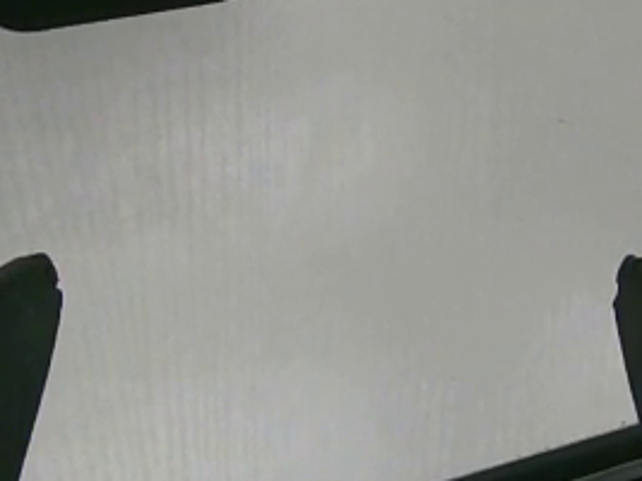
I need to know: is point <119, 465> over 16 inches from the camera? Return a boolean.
false
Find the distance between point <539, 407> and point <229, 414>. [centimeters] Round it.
around 12 centimeters
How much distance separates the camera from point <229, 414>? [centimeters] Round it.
around 30 centimeters
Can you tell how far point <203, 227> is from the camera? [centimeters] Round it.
around 27 centimeters
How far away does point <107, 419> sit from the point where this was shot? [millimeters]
around 285 millimeters
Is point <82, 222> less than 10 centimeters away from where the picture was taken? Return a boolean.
false
